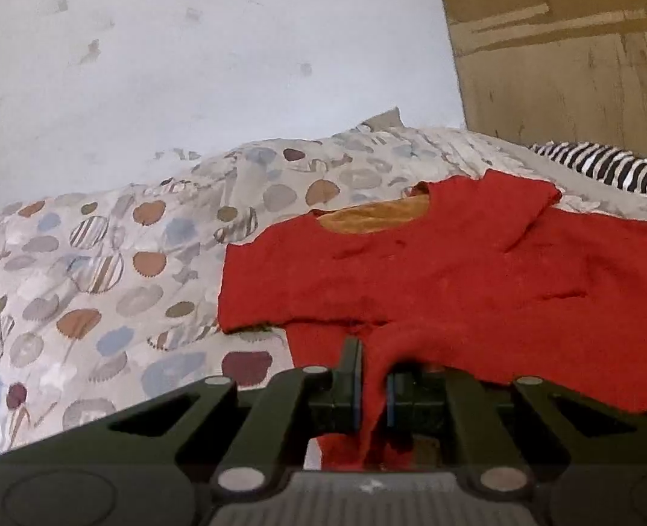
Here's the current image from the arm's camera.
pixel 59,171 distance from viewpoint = 145.3 cm
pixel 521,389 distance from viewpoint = 8.8 cm
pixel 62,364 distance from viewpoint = 44.8 cm
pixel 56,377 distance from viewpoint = 43.3 cm
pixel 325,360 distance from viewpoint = 34.5 cm
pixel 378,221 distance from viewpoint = 58.5 cm
